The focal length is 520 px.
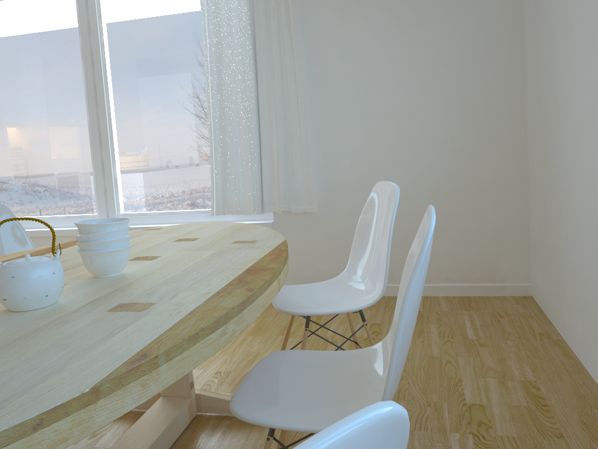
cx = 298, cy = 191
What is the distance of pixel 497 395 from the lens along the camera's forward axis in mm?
2103

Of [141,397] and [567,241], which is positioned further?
[567,241]

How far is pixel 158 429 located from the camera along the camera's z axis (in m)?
1.83

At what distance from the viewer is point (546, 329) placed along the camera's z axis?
277 cm

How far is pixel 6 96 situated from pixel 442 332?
12.4ft

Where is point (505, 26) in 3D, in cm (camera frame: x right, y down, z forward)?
(129, -103, 324)

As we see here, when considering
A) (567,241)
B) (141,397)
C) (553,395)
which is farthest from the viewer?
(567,241)

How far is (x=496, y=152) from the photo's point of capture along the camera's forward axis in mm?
3320

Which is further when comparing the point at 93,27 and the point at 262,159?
the point at 93,27

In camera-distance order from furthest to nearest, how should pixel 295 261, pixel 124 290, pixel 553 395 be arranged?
pixel 295 261, pixel 553 395, pixel 124 290

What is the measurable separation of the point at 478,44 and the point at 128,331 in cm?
297

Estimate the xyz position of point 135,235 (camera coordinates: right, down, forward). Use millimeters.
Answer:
(-708, 188, 2233)

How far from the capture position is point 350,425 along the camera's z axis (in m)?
0.29

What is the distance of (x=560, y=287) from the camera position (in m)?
2.65

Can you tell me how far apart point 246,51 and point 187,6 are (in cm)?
66

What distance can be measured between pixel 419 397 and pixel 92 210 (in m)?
3.00

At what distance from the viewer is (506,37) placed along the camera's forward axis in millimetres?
3241

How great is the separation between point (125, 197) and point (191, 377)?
7.50 ft

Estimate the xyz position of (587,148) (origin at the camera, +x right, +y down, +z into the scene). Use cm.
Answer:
(119, -18, 213)

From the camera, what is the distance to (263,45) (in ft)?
11.5

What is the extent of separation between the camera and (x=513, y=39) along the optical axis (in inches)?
127

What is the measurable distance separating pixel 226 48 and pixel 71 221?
1888 millimetres

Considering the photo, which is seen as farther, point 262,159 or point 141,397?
point 262,159
